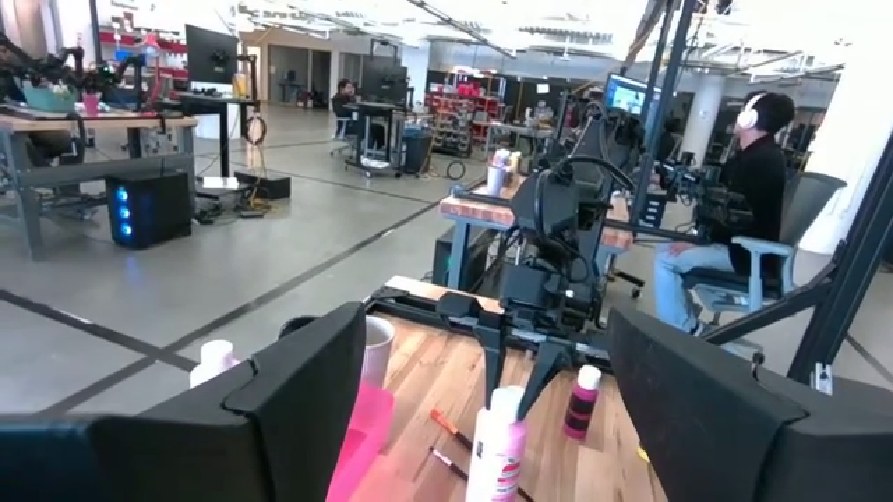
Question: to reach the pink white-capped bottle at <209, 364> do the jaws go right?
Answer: No.

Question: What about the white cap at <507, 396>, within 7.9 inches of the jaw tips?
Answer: No.

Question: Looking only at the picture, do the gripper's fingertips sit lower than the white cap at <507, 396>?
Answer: No.

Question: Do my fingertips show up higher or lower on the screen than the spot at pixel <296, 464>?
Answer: Higher.

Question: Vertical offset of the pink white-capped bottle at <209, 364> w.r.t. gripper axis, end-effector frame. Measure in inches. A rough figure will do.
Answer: 7 inches down.

